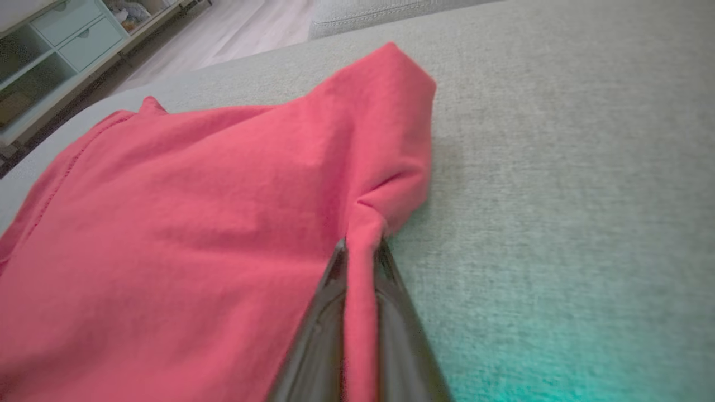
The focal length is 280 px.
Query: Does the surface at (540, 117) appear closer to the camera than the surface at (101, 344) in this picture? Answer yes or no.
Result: no
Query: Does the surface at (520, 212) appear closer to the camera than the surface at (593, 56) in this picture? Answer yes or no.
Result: yes
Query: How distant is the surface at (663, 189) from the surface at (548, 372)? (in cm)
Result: 7.3 centimetres
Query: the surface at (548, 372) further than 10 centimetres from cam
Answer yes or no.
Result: no
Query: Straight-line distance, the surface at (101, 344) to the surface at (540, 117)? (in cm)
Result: 18.6 centimetres
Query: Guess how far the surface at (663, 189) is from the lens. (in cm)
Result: 8.6 centimetres
